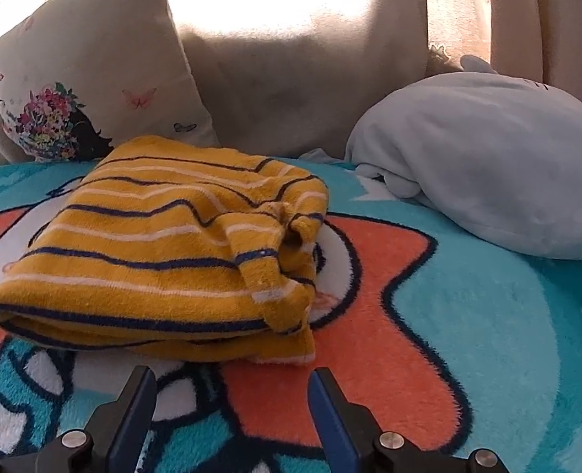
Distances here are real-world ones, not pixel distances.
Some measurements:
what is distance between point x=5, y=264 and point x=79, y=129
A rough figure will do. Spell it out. Two hundred twenty-two millimetres.
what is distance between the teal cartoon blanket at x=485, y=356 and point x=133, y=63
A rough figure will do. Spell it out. Four hundred forty-six millimetres.
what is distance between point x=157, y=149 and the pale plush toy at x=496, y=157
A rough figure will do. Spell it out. Three hundred twenty-two millimetres.
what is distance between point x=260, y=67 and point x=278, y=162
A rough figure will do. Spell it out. Two hundred forty millimetres.
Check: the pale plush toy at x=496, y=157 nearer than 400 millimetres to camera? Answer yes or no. Yes.
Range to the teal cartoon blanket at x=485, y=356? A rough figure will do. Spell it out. Two hundred millimetres.
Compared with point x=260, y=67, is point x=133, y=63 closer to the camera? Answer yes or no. Yes.
